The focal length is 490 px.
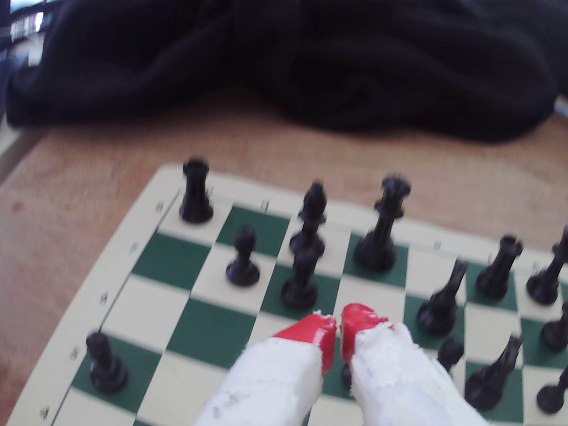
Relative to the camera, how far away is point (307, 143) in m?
0.37

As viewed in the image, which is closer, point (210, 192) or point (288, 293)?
point (288, 293)

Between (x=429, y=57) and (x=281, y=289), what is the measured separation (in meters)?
0.22

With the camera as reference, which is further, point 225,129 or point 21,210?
point 225,129

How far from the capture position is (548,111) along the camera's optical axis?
389mm

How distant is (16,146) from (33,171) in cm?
5.9

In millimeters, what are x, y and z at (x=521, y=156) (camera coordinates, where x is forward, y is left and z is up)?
(396, -216, 53)

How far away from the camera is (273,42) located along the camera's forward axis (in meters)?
0.33

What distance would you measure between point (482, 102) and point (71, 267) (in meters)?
0.33

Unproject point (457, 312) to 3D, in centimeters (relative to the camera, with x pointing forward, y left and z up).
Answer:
(25.6, -9.8, -5.6)

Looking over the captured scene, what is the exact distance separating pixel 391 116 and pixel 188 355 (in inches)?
9.38

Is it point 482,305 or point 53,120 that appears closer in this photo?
point 482,305

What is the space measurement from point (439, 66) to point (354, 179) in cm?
11.6

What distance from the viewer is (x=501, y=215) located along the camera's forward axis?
328mm

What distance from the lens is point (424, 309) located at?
0.25 m

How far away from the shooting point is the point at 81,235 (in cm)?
27.3

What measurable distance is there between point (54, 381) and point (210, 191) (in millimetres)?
163

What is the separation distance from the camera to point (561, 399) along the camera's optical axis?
7.85 inches

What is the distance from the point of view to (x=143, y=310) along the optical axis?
239 mm

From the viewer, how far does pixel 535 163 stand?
391mm

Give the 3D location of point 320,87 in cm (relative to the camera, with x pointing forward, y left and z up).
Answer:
(36.2, -2.8, 9.6)
